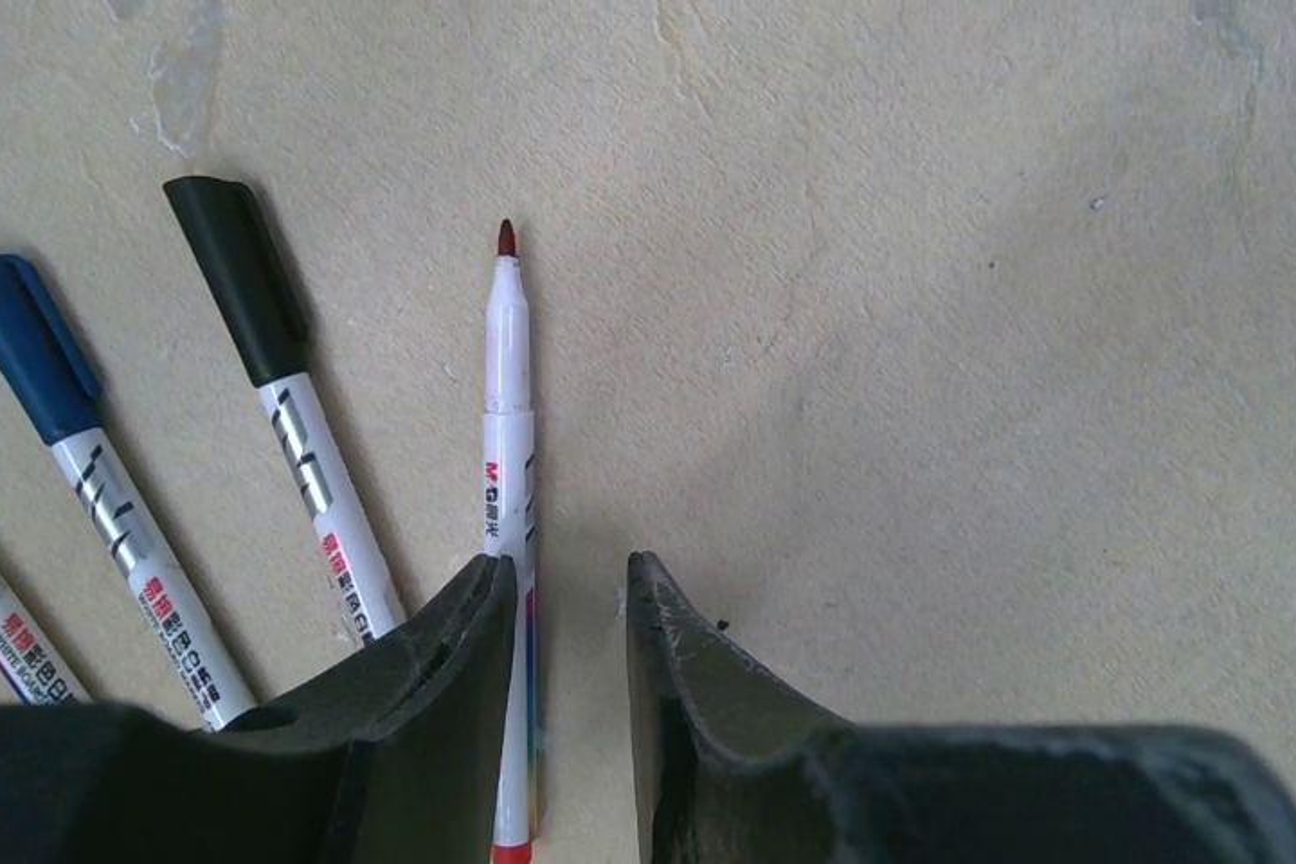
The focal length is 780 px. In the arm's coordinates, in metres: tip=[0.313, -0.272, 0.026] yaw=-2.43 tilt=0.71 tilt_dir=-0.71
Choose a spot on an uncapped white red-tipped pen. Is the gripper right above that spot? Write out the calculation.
Uncapped white red-tipped pen: at (506, 416)
Where the gripper would land: (581, 548)
Offset right in the image ≈ -0.014 m
Offset up in the image ≈ 0.028 m
Image right, in the arm's axes = (cos(yaw), sin(yaw)) = (cos(-2.43), sin(-2.43)) = (-0.757, -0.653)
Image up, in the arm's axes = (-sin(yaw), cos(yaw)) = (0.653, -0.757)
Move = offset right × image right + offset up × image up = -0.014 × (-0.757, -0.653) + 0.028 × (0.653, -0.757) = (0.029, -0.012) m
New position = tip + move = (0.313, -0.272) + (0.029, -0.012) = (0.342, -0.284) m
Distance to move = √(0.029² + (-0.012)²) = 0.031 m
Lined up (within 0.02 m)? 0.031 ≥ 0.02, so no
